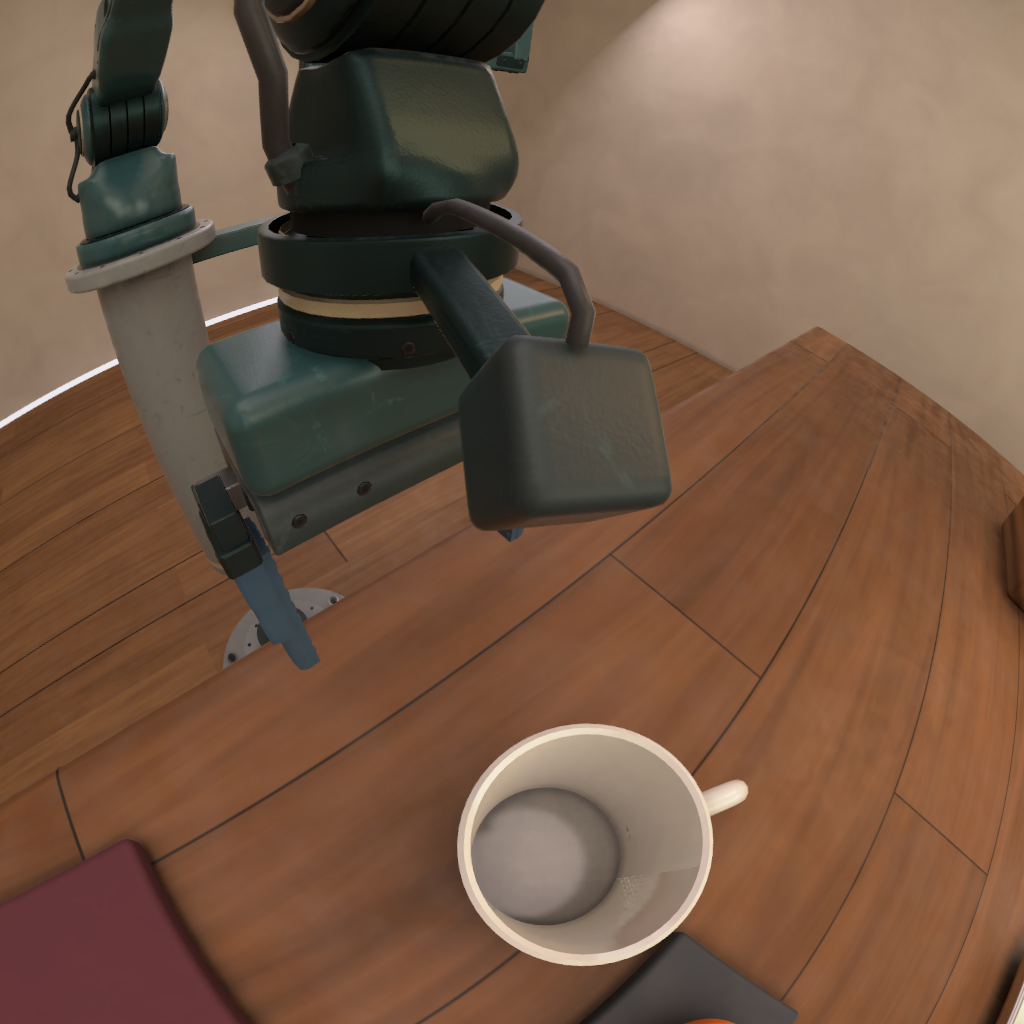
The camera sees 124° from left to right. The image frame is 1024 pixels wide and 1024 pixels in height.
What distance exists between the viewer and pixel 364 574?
1183 mm

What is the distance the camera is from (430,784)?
21.4 cm

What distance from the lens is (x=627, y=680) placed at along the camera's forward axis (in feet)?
0.88

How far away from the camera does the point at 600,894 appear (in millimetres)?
174

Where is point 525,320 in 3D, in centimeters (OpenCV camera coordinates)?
(0.4, -5.7, 13.3)

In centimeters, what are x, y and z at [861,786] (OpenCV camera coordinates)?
(22.9, 18.0, 21.3)

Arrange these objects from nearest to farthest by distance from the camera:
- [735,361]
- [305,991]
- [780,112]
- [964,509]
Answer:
[305,991] → [964,509] → [780,112] → [735,361]

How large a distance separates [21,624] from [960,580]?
207.3 cm

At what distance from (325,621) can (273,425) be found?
21.0cm

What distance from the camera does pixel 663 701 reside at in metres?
0.26

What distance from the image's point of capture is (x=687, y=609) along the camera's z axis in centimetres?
30.7

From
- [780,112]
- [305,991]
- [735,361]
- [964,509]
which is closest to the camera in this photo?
[305,991]

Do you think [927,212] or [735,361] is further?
[735,361]

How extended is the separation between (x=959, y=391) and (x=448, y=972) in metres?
2.48

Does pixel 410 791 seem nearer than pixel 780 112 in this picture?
Yes

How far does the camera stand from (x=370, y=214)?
83 mm

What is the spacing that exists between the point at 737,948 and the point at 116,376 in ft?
9.53

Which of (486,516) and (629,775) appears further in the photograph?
(629,775)

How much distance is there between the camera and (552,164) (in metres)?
2.42

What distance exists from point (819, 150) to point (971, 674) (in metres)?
2.27

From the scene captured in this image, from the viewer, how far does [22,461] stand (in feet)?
4.31

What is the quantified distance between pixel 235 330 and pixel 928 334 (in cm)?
343.2

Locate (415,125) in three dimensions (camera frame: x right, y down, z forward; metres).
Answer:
(-0.019, -0.077, 0.071)
